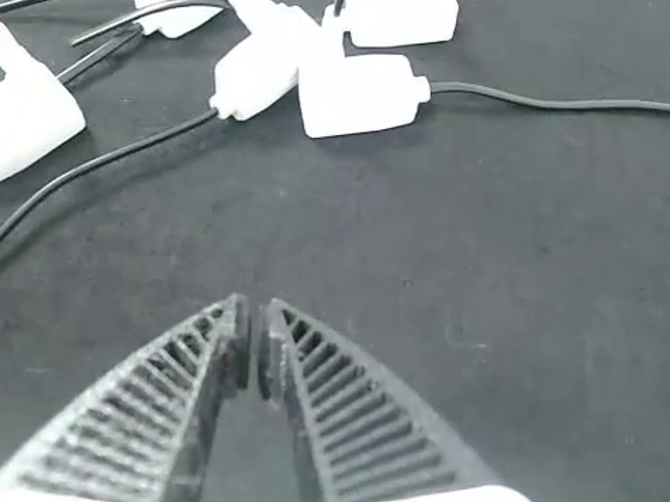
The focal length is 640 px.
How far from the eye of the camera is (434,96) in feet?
0.92

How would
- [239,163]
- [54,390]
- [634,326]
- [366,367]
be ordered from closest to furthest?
[366,367] < [54,390] < [634,326] < [239,163]

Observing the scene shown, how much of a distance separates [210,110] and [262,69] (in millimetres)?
28

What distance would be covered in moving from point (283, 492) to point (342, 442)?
0.425ft

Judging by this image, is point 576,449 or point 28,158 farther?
point 28,158

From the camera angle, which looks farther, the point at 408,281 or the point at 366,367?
the point at 408,281

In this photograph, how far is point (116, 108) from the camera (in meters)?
0.27

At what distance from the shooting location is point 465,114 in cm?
27.6

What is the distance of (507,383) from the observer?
0.23 m

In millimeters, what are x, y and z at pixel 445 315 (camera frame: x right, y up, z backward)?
(40, -23, -238)

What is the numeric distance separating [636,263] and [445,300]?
7.5 cm

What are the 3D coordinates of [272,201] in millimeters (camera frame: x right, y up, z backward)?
(-25, 20, -254)

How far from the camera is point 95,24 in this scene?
0.29 metres

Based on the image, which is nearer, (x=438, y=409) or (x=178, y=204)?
(x=438, y=409)

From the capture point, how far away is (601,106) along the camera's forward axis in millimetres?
278

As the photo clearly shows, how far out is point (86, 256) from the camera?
24.0cm

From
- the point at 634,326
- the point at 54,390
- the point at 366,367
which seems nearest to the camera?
the point at 366,367

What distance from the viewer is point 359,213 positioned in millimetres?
254

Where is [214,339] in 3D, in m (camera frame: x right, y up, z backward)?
(-0.021, -0.016, -0.114)

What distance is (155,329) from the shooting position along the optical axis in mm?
229

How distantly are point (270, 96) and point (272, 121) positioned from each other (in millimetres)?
11

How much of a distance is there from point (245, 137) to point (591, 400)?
163 mm

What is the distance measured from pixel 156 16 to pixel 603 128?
0.669 ft
